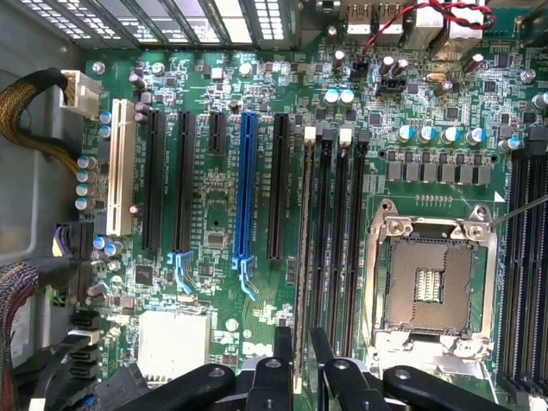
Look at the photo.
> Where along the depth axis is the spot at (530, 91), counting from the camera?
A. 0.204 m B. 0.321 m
A
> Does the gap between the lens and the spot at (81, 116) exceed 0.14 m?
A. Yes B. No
A
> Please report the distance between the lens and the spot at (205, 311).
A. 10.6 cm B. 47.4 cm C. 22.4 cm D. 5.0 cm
C
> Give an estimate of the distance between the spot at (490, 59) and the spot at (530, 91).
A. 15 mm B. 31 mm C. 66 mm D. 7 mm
B
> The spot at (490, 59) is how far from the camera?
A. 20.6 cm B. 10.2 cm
A
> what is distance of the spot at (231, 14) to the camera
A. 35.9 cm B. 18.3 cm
B
